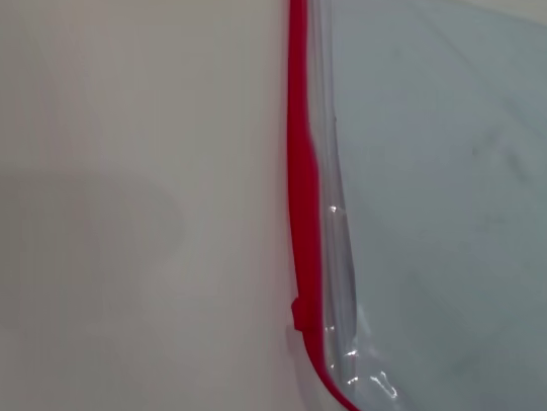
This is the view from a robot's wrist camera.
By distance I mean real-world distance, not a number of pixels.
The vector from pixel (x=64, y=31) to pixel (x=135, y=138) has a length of 5.9 centimetres.
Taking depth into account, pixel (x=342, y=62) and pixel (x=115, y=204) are 14.3 centimetres apart.
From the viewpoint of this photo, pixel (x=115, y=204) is 21.9 centimetres away.
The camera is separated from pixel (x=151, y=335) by 19.7 centimetres.
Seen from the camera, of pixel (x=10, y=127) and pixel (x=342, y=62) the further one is pixel (x=342, y=62).
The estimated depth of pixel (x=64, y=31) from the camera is 25.5 centimetres.
